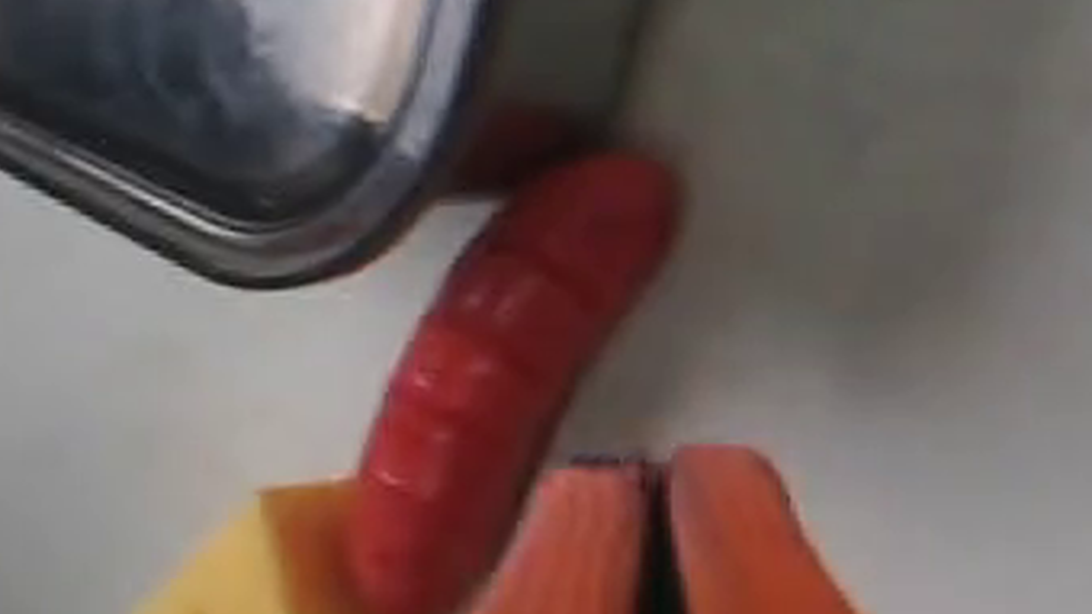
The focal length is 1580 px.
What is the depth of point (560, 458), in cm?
29.1
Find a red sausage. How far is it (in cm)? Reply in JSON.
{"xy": [547, 284], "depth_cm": 26.6}
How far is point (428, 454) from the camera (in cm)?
27.1
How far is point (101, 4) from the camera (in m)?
0.252
